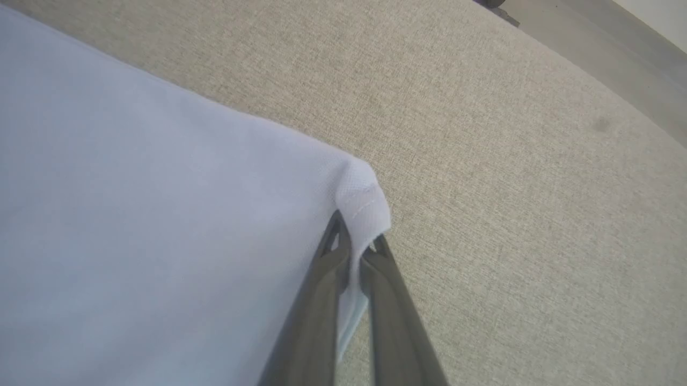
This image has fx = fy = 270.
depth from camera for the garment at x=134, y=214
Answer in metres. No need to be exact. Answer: About 0.12 metres from the camera.
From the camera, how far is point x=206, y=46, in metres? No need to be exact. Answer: I'd say 0.14 metres.
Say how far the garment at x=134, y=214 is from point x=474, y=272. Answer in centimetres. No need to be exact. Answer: Somewhere around 18 centimetres.
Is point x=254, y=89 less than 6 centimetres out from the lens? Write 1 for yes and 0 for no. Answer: 0
